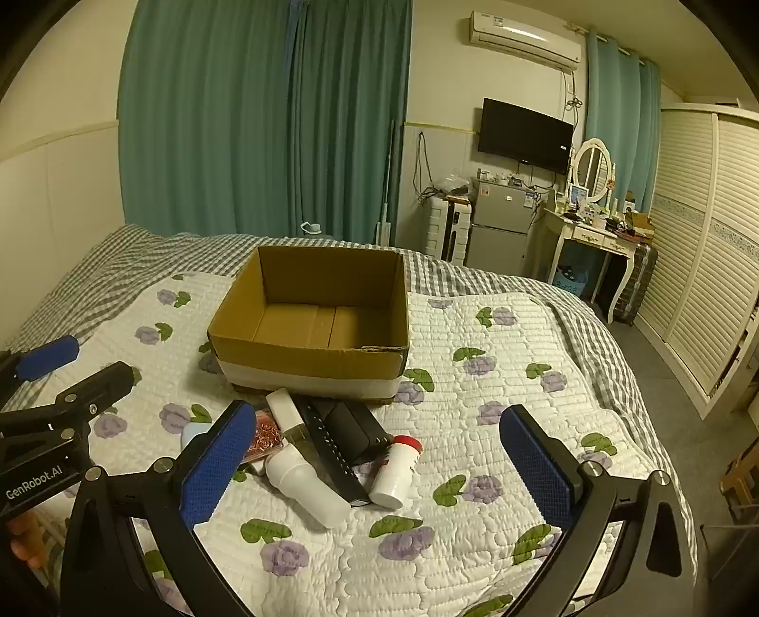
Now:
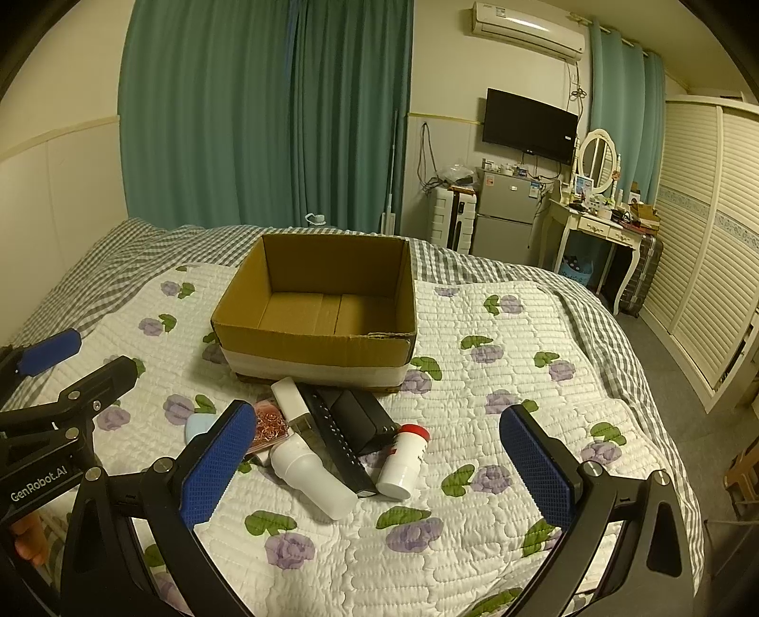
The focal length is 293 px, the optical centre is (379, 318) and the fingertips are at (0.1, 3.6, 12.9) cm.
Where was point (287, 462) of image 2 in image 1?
[282, 471]
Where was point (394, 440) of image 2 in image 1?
[387, 451]
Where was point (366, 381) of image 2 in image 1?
[360, 393]
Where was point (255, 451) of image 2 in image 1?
[251, 461]
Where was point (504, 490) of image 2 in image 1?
[495, 500]
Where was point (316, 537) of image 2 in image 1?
[310, 545]
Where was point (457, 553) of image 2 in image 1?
[448, 561]
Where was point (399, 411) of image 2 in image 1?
[391, 422]
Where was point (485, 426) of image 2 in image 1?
[477, 437]
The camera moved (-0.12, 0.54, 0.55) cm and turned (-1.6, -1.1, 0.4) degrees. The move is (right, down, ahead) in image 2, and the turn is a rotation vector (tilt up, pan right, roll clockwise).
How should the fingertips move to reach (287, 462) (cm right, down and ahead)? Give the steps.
In image 1: (282, 471)
Lens distortion: too large to triangulate
Estimated depth ~ 23.8 cm
Right of the camera ~ -8.4 cm
Down from the camera ~ 13.2 cm
Offset = (right, down, depth) - fingertips = (-8.4, 13.2, 23.8) - (0.1, 3.6, 12.9) = (-8.5, 9.6, 10.9) cm
If I closed now, would that point be between the fingertips? no
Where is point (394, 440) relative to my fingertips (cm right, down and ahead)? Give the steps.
In image 1: (387, 451)
Lens distortion: small
With the camera's turn undone = (387, 451) rotated by (1.6, 1.1, -0.4) degrees = (393, 441)
Disparity in x = 393 - 394 = -1 px, too small to triangulate
Estimated depth ~ 27.6 cm
Right of the camera ~ 1.6 cm
Down from the camera ~ 12.2 cm
Offset = (right, down, depth) - fingertips = (1.6, 12.2, 27.6) - (0.1, 3.6, 12.9) = (1.5, 8.6, 14.7) cm
If I closed now, would that point be between the fingertips? no
